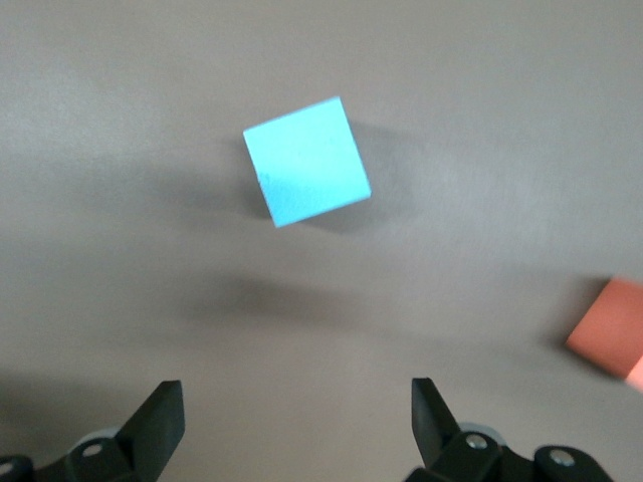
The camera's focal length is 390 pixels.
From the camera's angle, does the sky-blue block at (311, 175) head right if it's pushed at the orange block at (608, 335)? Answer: yes
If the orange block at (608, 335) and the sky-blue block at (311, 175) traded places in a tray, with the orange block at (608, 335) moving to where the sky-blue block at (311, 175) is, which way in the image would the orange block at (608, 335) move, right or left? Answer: left
